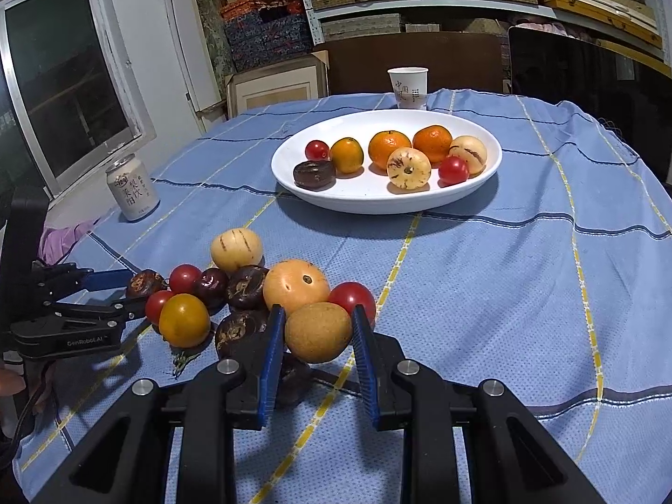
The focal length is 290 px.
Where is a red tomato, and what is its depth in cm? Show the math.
Location: (349, 294)
Opposite edges: (335, 287), (376, 311)
Size in the image = sqrt((376 - 335)^2 + (311 - 287)^2) = 48 px
Real size: about 2.7 cm
Depth = focal length * real size / size in the image = 290 * 2.7 / 48 = 16.3 cm
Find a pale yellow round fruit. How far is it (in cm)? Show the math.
Location: (238, 248)
Opposite edges: (211, 257), (260, 241)
Size in the image = sqrt((260 - 211)^2 + (257 - 241)^2) = 52 px
Real size: about 4.1 cm
Depth = focal length * real size / size in the image = 290 * 4.1 / 52 = 22.9 cm
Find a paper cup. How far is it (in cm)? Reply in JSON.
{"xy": [409, 81], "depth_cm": 41.7}
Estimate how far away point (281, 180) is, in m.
0.264
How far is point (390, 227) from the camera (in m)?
0.238
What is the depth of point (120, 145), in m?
1.135
